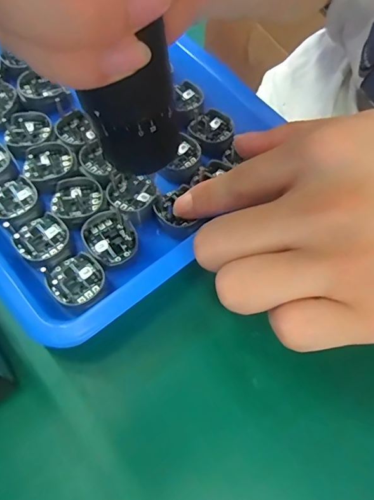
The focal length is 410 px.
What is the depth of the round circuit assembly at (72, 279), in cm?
19.5
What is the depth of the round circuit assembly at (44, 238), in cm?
20.2
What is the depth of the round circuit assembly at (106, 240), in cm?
20.6
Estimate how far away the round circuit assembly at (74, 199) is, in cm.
21.5
